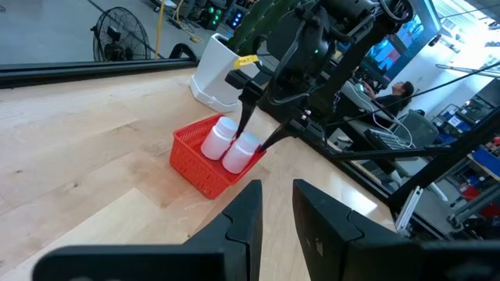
fingertip-to-red basket near (204, 171) lateral offset (cm; positive means left):
8
the white cylinder near (216, 144) L/R of the jaws:
left
the red basket near (204, 171) approach-axis distance ahead of gripper (cm):
22
fingertip plane to the white cylinder near (216, 144) (cm):
30
